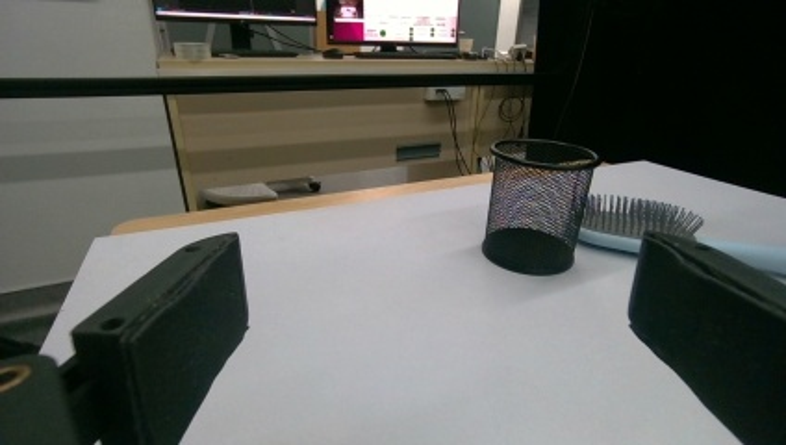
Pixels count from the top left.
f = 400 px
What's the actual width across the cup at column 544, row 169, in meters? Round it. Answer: roughly 0.07 meters
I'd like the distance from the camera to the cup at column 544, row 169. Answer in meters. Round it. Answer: About 0.30 meters from the camera.
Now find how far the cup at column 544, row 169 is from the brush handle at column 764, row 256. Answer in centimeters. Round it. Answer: Approximately 24 centimeters.
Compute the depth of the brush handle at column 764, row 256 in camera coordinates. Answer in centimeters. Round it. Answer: 36 centimeters or so.
